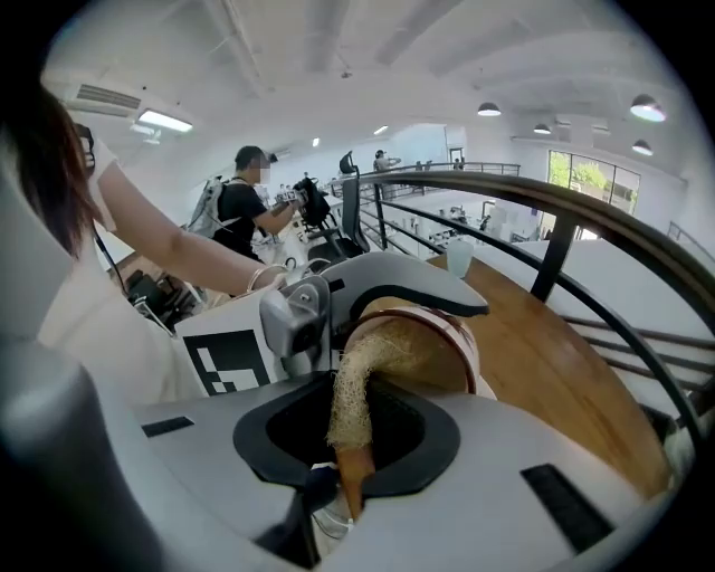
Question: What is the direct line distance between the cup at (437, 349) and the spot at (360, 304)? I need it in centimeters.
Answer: Around 5.6 centimeters, point to point.

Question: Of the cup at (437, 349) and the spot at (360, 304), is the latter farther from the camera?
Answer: yes

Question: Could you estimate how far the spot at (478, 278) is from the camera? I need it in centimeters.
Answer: Roughly 45.3 centimeters.

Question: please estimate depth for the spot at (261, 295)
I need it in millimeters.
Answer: Somewhere near 94 millimeters.

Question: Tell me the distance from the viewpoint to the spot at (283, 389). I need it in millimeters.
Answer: It's roughly 74 millimeters from the lens.

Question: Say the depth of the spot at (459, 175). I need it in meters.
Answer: 0.528 meters.

